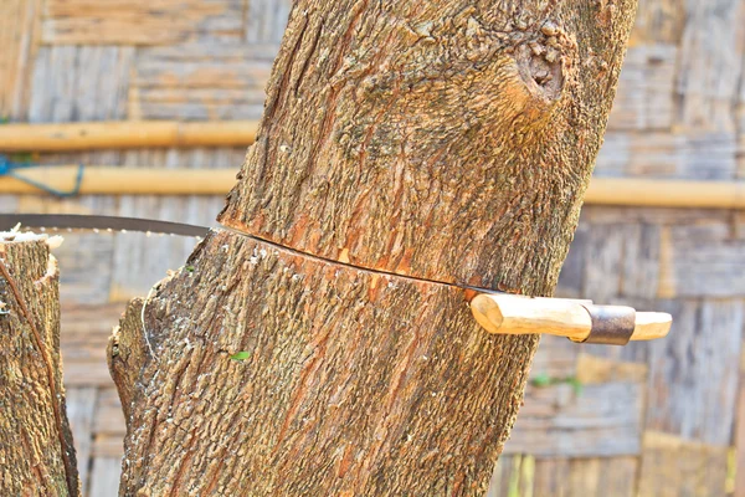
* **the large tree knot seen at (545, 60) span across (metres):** 0.06
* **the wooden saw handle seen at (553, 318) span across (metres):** 0.03
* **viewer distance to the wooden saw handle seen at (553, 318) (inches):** 48
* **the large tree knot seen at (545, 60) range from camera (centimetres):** 122
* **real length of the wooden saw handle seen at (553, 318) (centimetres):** 18
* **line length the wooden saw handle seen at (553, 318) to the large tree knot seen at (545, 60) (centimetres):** 24
